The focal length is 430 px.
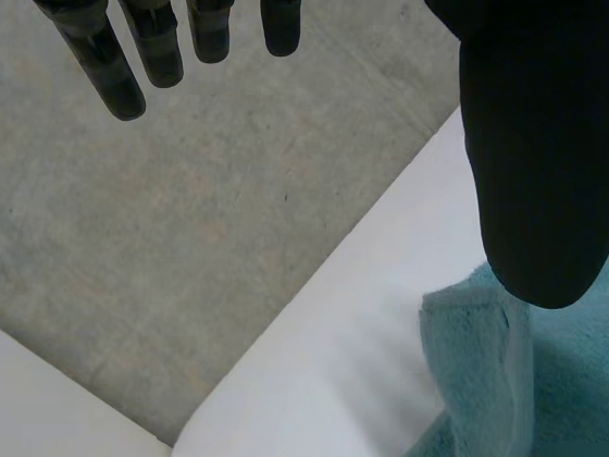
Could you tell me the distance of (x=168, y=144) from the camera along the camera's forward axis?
542 millimetres

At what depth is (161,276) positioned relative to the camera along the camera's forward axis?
0.560 meters

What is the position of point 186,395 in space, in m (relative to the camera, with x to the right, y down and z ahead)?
(-0.162, 0.229, 0.585)

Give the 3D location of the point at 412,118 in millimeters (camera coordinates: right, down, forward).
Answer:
(155, -158, 611)

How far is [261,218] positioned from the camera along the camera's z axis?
579 mm

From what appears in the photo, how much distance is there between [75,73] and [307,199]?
330mm

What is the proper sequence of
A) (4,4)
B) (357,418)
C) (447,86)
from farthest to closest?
(447,86) > (4,4) > (357,418)

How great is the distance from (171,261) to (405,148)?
0.361 m

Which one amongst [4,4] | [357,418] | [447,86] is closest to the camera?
[357,418]

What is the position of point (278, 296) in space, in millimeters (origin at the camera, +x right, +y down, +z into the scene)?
(-36, 94, 597)

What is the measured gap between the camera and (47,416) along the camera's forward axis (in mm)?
450

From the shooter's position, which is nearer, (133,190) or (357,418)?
(357,418)

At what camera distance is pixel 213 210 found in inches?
22.21

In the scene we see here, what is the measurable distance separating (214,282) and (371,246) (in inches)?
8.48

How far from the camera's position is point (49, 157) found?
1.683 ft

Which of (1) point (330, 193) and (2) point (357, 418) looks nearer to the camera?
(2) point (357, 418)

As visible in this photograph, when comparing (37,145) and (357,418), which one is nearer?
(357,418)

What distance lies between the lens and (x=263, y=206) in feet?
1.896

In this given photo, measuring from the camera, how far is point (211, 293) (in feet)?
1.893

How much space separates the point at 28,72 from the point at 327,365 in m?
0.482

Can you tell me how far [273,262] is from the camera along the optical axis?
590 mm

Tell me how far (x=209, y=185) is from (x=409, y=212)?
0.844ft

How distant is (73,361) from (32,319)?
2.96 inches
